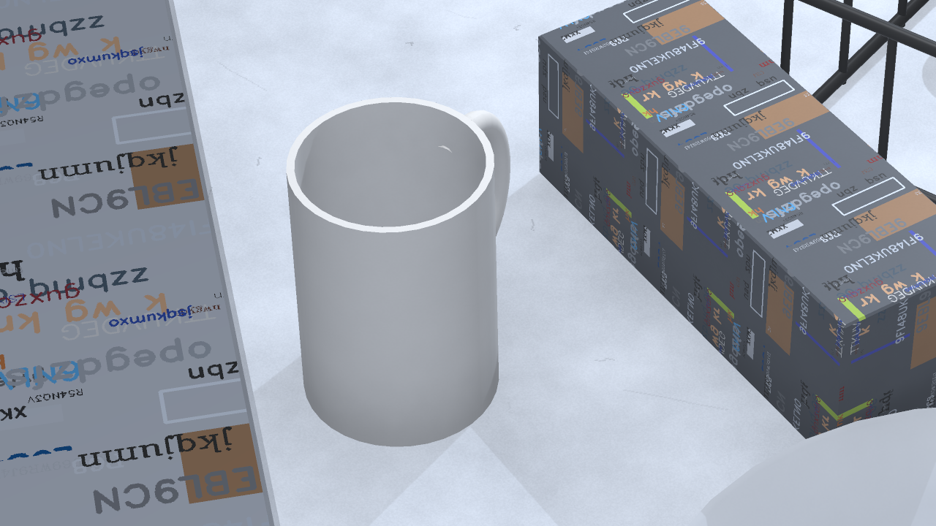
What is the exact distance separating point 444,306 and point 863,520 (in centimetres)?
17.2

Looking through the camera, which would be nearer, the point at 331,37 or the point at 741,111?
the point at 741,111

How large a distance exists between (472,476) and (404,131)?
13.3 centimetres

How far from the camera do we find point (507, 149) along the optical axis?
3.917 ft

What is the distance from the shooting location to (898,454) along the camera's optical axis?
1137 millimetres

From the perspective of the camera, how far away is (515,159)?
1.295 m

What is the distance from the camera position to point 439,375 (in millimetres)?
1151

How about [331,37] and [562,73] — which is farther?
[331,37]

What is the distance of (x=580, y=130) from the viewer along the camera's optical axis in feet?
4.061

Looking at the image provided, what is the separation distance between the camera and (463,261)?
112.2 cm

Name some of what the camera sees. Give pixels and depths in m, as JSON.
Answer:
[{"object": "mug", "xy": [398, 286], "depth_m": 1.116}]

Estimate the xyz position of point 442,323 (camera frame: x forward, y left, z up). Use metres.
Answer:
(1.134, 0.010, -0.022)

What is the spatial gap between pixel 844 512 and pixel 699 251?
124 mm

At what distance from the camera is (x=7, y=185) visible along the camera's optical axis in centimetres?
243.5

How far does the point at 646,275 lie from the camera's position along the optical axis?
1.236 metres

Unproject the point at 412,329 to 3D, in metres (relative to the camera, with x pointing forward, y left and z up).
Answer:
(1.132, 0.020, -0.025)

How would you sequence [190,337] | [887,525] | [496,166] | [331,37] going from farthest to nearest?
1. [190,337]
2. [331,37]
3. [496,166]
4. [887,525]

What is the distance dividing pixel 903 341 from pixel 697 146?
115mm
